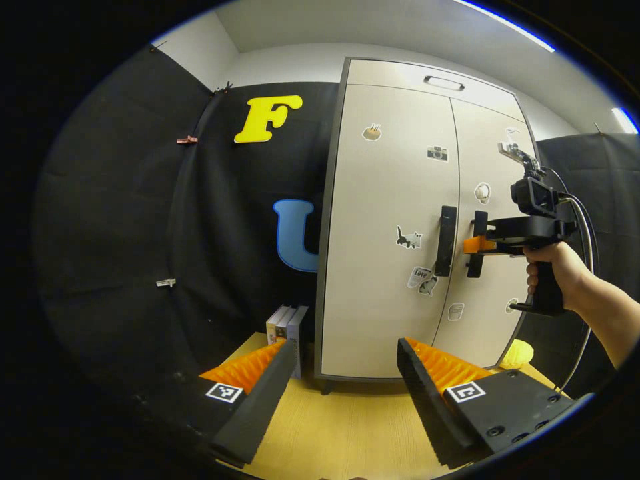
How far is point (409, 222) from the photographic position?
376 mm

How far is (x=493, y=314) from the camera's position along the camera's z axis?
0.346 metres

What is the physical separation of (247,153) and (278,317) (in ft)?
2.496

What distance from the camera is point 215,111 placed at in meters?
0.790

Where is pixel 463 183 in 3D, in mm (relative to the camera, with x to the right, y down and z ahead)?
(287, -134, 350)

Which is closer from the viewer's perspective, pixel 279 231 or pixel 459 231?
pixel 459 231

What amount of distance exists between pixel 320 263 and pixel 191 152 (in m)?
0.860

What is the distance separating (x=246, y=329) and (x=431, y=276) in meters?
0.863

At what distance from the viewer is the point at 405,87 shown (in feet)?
1.176

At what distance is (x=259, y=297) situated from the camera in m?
0.865

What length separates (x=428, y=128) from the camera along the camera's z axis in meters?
0.356

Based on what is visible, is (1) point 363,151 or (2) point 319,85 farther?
(2) point 319,85

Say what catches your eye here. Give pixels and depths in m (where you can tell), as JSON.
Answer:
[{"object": "handle", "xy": [443, 83]}, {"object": "beige double-door shoe cabinet", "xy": [387, 220], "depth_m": 0.383}]

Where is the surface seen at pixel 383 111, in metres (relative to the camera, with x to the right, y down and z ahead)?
(0.127, -0.319, 0.372)

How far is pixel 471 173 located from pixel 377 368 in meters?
0.556

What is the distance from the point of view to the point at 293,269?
2.747 ft

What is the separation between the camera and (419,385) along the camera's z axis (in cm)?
7.8

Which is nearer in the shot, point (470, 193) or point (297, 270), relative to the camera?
point (470, 193)
